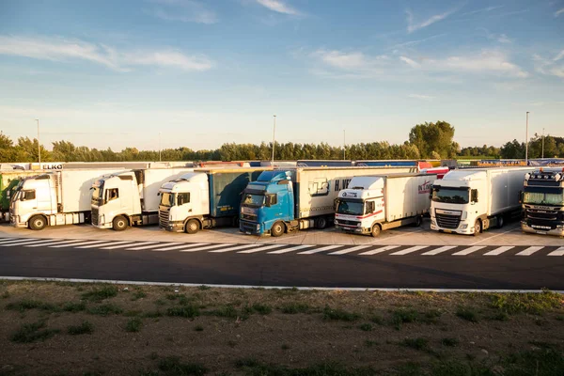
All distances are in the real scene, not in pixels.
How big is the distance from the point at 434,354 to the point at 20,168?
48.8m

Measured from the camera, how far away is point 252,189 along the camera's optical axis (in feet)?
71.9

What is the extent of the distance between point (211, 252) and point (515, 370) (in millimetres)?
13734

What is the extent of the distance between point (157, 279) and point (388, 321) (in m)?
8.24

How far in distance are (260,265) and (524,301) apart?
29.5 feet

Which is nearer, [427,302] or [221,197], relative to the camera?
[427,302]

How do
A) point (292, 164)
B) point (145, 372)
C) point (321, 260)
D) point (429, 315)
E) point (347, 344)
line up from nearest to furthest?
point (145, 372), point (347, 344), point (429, 315), point (321, 260), point (292, 164)

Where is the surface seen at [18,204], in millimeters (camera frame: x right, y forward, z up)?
(-16548, 24766, -1032)

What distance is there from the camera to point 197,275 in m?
14.3

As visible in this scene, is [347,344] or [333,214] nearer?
[347,344]

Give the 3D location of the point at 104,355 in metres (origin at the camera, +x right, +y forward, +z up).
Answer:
(-3.40, 7.58, -3.22)

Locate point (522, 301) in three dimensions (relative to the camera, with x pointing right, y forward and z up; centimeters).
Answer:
(653, 1073, -308)

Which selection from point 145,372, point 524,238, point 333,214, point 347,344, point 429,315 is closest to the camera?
point 145,372

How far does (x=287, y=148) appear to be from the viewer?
79625 millimetres

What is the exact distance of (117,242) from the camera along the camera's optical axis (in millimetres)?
20953

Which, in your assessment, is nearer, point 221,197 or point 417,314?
point 417,314

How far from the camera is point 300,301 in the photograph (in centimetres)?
1098

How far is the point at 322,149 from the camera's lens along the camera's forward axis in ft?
257

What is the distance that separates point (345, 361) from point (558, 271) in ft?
37.5

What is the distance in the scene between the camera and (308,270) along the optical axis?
15.0 m

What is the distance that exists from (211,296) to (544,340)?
8232mm

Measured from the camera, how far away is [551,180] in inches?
810

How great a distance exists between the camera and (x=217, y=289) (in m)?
12.3
